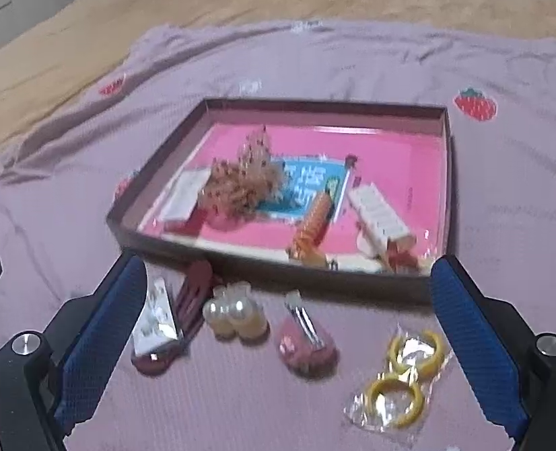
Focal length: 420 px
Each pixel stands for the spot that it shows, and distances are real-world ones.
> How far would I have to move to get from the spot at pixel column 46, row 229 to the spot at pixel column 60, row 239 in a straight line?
3.4 centimetres
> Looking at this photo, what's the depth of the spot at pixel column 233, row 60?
62.9 centimetres
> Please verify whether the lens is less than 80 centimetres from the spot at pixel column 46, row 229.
yep
